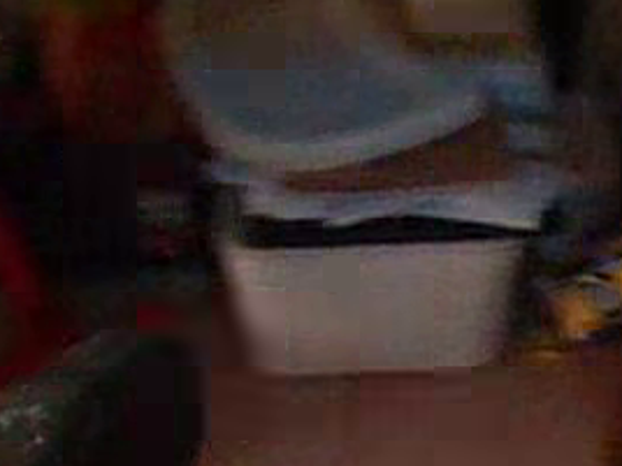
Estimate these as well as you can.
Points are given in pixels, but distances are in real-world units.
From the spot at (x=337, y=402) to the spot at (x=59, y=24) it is 472 mm.
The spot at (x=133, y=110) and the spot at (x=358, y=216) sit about 313 mm from each other.
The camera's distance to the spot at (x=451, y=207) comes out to 878 mm.
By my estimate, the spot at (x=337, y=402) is 998 mm from the camera.
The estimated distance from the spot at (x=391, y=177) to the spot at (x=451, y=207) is 64 mm.
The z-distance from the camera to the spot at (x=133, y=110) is 1056 mm.
